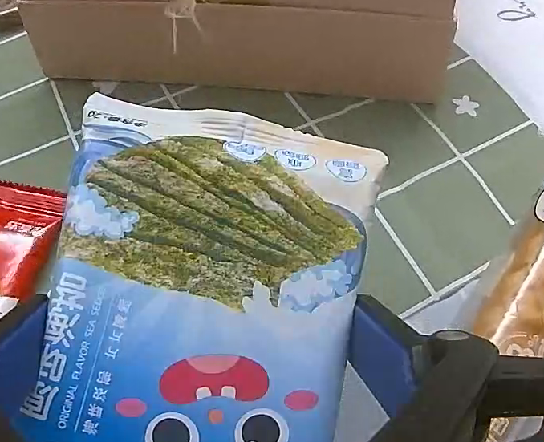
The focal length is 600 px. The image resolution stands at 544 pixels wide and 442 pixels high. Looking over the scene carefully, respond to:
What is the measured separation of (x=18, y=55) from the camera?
11.89 inches

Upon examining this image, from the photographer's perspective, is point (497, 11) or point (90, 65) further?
point (497, 11)

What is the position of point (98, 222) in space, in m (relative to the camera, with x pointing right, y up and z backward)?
(-0.041, -0.001, -0.138)

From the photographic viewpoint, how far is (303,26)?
0.804ft

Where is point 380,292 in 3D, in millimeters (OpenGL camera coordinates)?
(41, -27, -224)

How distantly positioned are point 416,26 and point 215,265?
0.155 meters

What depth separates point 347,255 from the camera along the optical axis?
0.454 feet

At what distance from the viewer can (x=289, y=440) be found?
12.7cm

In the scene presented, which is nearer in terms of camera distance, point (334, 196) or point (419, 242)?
point (334, 196)

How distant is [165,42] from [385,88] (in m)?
0.104

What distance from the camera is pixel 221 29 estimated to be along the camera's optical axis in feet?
0.826

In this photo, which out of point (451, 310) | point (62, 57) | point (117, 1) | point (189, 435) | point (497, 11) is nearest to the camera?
point (189, 435)

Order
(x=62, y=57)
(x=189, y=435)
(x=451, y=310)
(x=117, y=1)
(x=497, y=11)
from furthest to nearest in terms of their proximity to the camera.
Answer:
(x=497, y=11), (x=62, y=57), (x=117, y=1), (x=451, y=310), (x=189, y=435)

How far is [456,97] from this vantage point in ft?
0.903

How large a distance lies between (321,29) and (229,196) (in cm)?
13.2

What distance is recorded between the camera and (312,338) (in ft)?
0.433

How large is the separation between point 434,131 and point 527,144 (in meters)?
0.046

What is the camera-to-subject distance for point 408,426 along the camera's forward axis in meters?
0.071

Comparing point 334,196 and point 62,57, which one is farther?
point 62,57

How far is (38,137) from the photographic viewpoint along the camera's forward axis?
26.7cm

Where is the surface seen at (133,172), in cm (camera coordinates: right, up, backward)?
(-3.4, 1.2, -14.3)

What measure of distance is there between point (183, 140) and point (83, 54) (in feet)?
0.511

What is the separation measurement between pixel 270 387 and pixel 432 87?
18.1 cm
